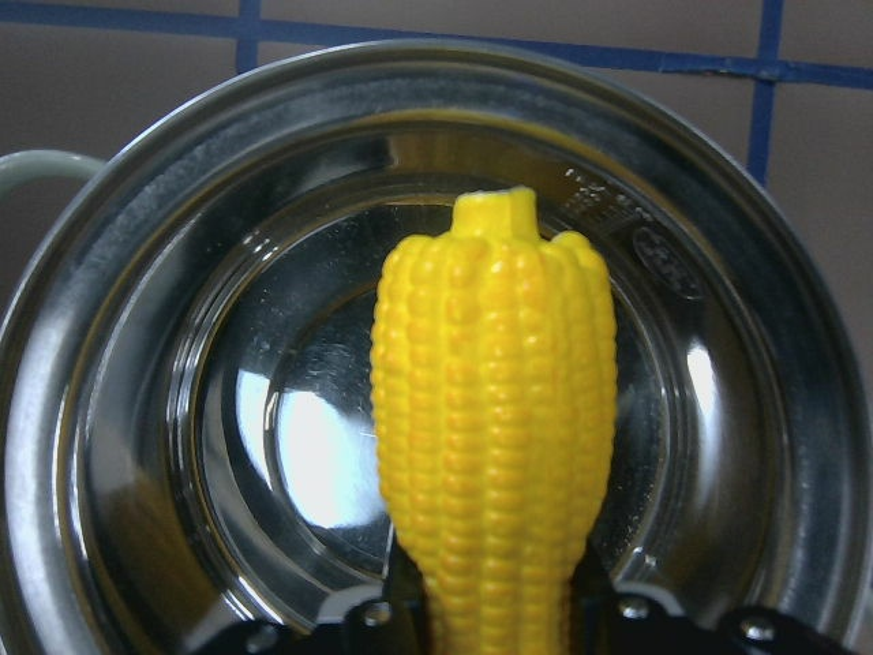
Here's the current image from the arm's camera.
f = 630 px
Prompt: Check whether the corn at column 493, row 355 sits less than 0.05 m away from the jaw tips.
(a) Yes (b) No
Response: (b) No

